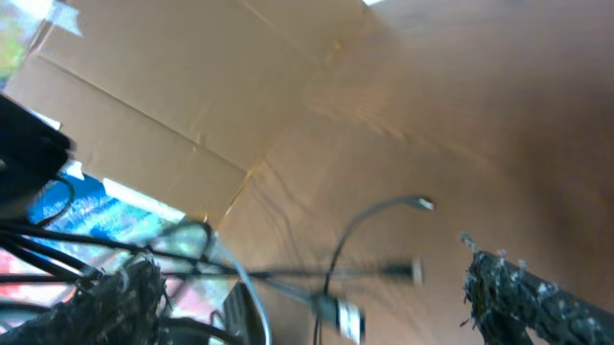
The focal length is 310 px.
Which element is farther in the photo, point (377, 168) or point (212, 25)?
point (212, 25)

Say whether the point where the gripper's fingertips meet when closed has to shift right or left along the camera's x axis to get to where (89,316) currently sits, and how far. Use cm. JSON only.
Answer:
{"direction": "left", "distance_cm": 4.8}

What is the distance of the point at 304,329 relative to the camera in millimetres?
430

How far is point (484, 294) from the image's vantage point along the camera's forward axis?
3.07 inches

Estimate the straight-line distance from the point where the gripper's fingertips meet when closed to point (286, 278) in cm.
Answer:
45.7

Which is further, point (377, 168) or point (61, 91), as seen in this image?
point (61, 91)

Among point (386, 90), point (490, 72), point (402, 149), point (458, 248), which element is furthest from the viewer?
point (386, 90)

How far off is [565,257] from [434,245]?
0.378 feet

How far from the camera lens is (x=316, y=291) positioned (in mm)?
451

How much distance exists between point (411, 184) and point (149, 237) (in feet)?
2.638

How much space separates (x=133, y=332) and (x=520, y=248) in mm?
297

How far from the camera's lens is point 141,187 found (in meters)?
0.865

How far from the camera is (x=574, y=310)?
5.9cm

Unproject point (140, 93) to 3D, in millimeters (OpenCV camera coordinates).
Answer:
(-418, -198, 791)

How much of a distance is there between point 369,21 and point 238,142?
48.5 cm

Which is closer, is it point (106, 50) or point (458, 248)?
point (458, 248)

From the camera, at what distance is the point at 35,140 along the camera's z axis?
0.172 metres

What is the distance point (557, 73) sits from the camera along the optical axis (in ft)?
1.049

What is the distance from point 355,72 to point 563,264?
570 millimetres

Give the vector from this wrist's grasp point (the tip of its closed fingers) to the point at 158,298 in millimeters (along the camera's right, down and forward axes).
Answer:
(-45, 5, 2)

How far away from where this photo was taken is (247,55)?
33.08 inches

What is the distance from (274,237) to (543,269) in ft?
1.523

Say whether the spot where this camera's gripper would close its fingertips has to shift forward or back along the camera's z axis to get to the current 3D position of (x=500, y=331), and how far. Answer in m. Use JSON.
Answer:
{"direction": "back", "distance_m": 0.022}

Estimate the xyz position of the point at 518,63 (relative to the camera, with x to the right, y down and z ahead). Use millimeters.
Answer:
(255, -127, 366)

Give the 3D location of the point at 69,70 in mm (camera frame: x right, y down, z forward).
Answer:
(-555, -238, 729)

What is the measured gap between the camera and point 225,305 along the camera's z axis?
608 mm

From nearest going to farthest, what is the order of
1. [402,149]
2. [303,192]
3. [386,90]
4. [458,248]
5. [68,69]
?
[458,248] → [402,149] → [386,90] → [303,192] → [68,69]
